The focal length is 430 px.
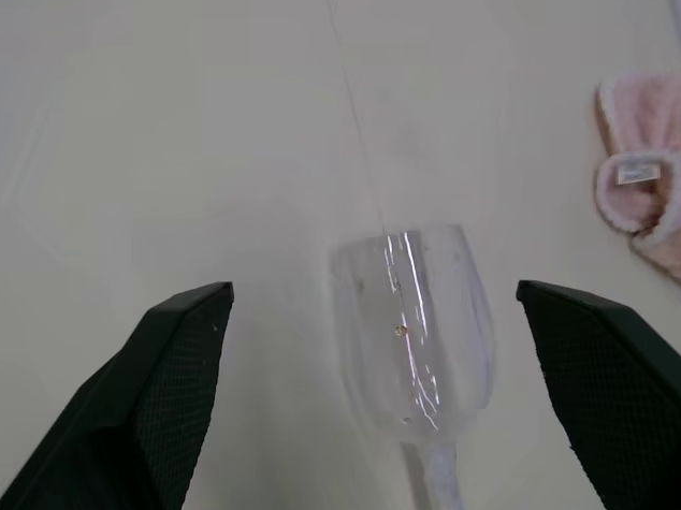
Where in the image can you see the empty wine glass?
[415, 329]

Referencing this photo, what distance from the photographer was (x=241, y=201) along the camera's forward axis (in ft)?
0.653

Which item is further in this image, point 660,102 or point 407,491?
point 660,102

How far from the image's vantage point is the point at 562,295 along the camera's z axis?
0.085 metres

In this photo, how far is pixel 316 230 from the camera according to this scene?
215mm

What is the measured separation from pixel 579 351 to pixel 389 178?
0.174 m

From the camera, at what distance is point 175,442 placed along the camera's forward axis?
66 mm

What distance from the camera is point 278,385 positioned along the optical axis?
19.5 cm

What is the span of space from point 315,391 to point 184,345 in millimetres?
142

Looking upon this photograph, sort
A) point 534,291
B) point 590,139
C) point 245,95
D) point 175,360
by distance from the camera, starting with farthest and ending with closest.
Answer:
point 590,139 → point 245,95 → point 534,291 → point 175,360

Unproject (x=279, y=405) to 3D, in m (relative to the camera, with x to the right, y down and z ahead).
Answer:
(-0.028, 0.069, 0.193)

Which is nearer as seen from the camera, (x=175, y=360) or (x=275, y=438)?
(x=175, y=360)

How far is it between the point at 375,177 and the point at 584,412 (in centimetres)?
17.6

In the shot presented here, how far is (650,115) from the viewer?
349 mm

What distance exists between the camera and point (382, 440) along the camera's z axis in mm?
214

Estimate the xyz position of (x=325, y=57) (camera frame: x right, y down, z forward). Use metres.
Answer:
(-0.008, -0.109, 0.232)

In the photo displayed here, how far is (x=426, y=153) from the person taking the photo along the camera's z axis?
25.5cm

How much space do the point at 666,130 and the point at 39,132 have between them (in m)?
0.432
